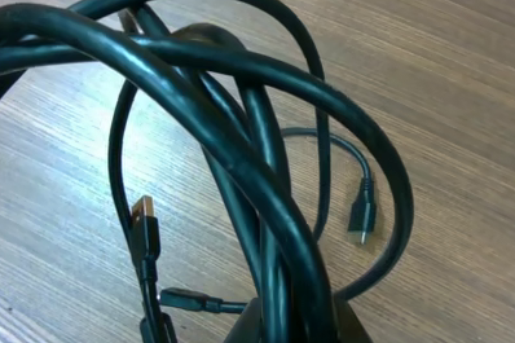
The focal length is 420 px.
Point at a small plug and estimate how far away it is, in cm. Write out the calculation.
Pixel: (362, 211)
Endpoints: (359, 238), (368, 179)
Span in pixels = sqrt((368 - 359)^2 + (238 - 179)^2) = 60 px
Physical span ≈ 4.6 cm
Depth = focal length * physical span / span in pixels = 420 * 4.6 / 60 = 32.2 cm
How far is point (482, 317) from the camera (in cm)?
30.4
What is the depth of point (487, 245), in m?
0.32
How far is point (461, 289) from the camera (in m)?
0.31
